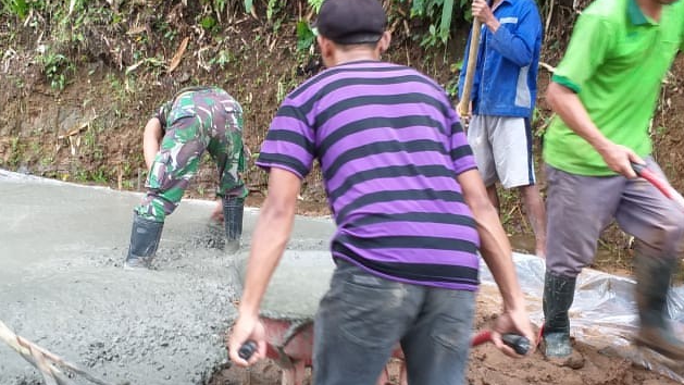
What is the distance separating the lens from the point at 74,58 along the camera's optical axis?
7.35 meters

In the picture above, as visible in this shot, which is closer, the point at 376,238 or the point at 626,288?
the point at 376,238

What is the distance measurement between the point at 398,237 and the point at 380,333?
221 millimetres

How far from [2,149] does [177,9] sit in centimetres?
215

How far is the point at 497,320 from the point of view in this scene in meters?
2.04

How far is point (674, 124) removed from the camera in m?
5.00

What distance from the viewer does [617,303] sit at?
3670mm

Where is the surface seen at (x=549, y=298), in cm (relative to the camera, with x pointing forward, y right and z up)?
(315, 82, -42)

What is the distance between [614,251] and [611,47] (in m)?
2.39

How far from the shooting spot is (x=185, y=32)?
23.2ft

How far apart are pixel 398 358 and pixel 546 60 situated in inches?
150

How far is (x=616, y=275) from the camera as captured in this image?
3.93 metres

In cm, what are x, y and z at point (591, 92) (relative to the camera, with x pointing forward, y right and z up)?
(281, 86, 34)

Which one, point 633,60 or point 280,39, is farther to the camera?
point 280,39

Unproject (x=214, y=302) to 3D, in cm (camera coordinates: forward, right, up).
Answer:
(352, -58, -50)

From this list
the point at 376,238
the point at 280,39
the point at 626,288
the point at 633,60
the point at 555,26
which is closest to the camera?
the point at 376,238

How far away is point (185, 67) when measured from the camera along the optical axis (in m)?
6.92

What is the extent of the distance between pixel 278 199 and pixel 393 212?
266mm

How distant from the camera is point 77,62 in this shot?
7348 mm

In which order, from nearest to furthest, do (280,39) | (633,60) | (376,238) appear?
(376,238) < (633,60) < (280,39)

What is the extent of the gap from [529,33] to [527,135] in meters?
0.52

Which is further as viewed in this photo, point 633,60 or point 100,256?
point 100,256

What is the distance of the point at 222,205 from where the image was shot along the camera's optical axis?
14.9ft
